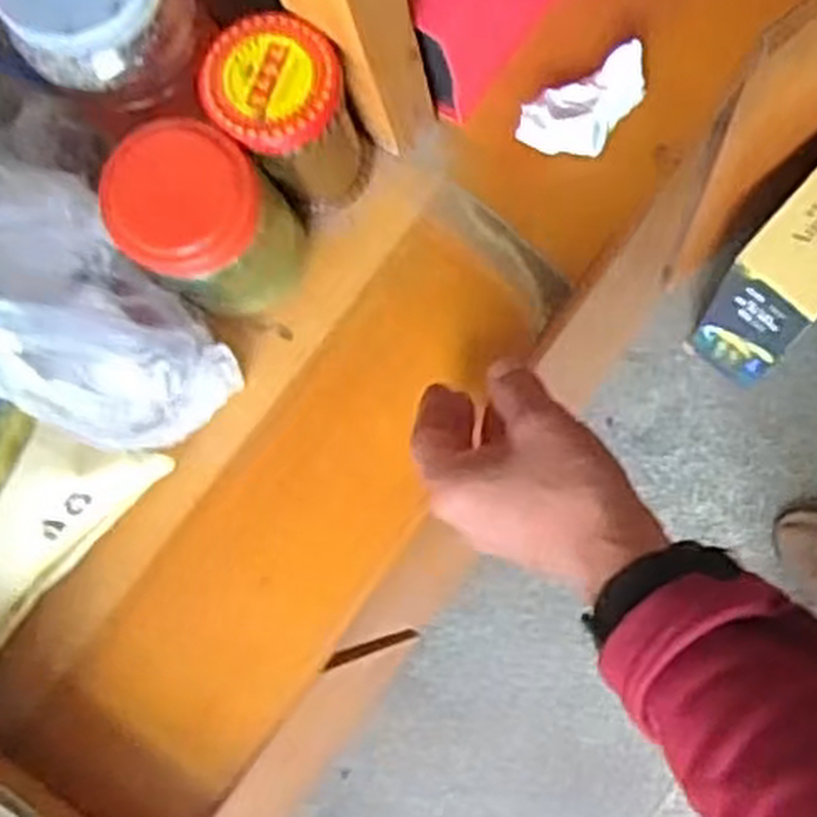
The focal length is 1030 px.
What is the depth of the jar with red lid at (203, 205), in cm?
50.7
